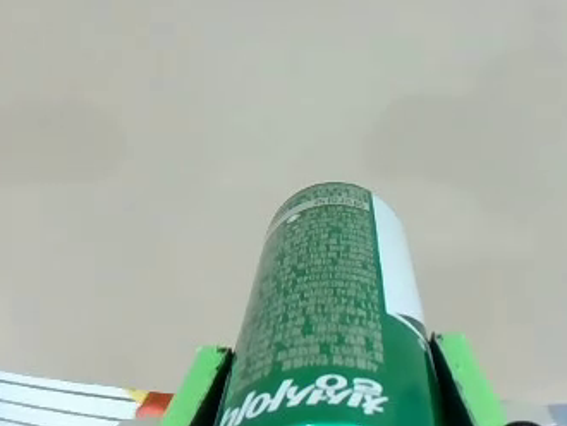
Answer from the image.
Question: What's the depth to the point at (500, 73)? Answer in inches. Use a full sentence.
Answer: In camera coordinates, the point at (500, 73) has a depth of 14.2 in.

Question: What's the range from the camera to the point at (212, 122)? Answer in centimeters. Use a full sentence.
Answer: Looking through the camera, the point at (212, 122) is about 40.3 cm away.

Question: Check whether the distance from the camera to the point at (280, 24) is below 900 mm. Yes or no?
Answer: yes

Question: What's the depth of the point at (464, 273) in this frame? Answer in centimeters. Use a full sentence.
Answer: Measured from the camera, the point at (464, 273) is 40.8 cm away.

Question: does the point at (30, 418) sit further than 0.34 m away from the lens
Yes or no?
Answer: yes

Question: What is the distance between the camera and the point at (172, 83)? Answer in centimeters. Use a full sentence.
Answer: The camera sees the point at (172, 83) at a depth of 39.7 cm.

